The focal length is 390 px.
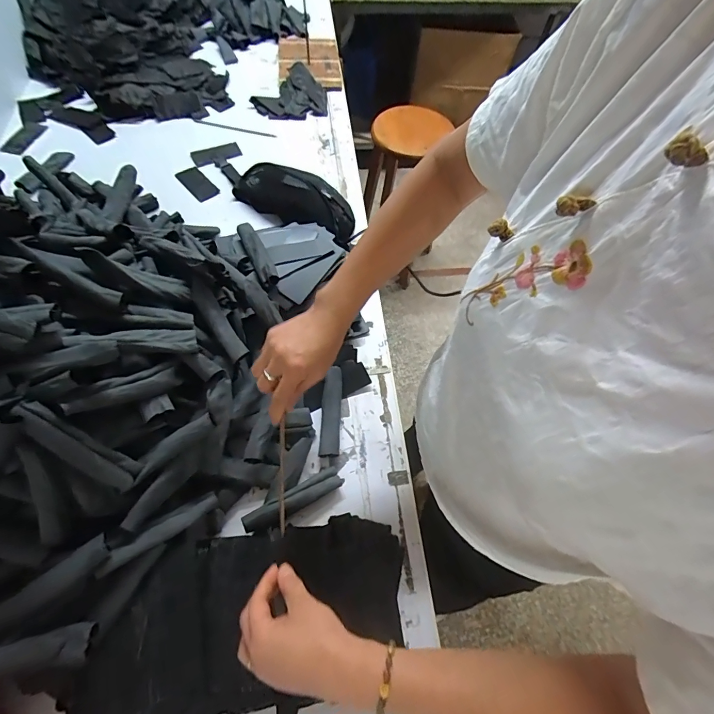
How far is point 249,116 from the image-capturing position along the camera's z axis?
3.478 ft

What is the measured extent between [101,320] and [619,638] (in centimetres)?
161.1

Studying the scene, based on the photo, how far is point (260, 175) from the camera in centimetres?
87.3

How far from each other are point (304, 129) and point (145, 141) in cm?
41.1

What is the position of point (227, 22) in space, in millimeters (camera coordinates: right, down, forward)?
(-409, -1056, 1220)

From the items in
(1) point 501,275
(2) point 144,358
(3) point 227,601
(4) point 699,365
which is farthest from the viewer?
(2) point 144,358

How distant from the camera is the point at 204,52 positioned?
1176 millimetres

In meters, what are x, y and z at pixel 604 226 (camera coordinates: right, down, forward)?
(0.135, -0.071, 0.210)

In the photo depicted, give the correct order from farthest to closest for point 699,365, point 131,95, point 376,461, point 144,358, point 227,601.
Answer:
point 131,95 > point 376,461 > point 144,358 > point 227,601 > point 699,365

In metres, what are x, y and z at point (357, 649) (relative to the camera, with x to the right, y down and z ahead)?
(0.000, 0.246, 0.325)

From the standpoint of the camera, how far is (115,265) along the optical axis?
1.688ft

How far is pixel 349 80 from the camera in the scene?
1.79m

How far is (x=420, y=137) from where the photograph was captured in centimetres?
133.5

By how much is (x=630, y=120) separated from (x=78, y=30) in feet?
4.82

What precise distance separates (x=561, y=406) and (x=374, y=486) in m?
0.43

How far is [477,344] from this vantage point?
281 mm

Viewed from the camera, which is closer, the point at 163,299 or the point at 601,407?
the point at 601,407

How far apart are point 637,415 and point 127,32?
1.50 metres

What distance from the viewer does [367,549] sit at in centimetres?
55.9

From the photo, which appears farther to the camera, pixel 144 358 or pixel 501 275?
pixel 144 358

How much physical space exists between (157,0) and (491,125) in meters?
1.39

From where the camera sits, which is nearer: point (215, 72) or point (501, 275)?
point (501, 275)

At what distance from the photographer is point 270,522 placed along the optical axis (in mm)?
541
